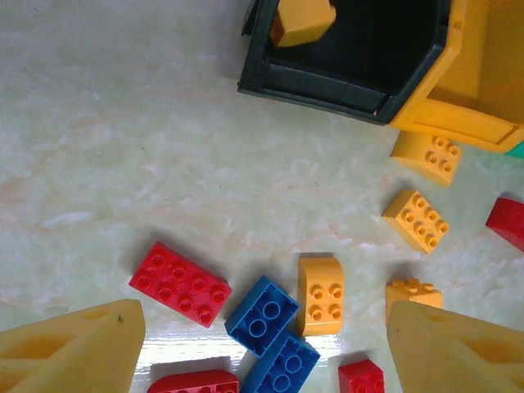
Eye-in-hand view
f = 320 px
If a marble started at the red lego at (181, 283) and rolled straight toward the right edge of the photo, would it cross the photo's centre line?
yes
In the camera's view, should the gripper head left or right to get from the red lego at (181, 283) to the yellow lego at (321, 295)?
right
